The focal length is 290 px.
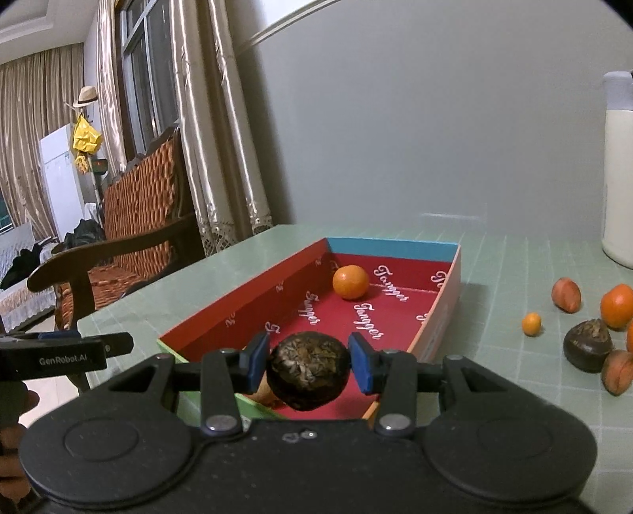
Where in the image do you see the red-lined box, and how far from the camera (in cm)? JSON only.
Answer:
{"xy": [447, 284], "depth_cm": 20.7}

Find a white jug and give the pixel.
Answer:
(619, 170)

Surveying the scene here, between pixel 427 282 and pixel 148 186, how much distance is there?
1.10 m

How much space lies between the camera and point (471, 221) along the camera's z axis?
1.577 ft

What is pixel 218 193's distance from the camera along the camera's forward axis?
73.3 cm

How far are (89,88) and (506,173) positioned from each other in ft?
8.93

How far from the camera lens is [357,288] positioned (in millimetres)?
305

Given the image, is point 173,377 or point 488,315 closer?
point 173,377

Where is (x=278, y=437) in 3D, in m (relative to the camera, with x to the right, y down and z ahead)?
(-0.006, 0.034, 0.053)

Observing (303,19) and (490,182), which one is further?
(303,19)

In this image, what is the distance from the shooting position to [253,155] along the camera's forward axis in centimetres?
71.7

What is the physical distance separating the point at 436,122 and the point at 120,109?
2050 millimetres

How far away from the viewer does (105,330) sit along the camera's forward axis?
346mm

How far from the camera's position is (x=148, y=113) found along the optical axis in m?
1.63

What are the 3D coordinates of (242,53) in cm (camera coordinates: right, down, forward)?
(-19.2, -62.4, 67.2)

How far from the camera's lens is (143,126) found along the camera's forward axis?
5.414 feet

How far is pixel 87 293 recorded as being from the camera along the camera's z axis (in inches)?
24.65

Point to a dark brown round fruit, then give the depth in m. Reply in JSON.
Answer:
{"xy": [308, 369], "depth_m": 0.115}

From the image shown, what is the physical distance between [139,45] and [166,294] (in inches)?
78.67

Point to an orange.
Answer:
(617, 306)

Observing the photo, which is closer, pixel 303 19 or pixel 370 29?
pixel 370 29
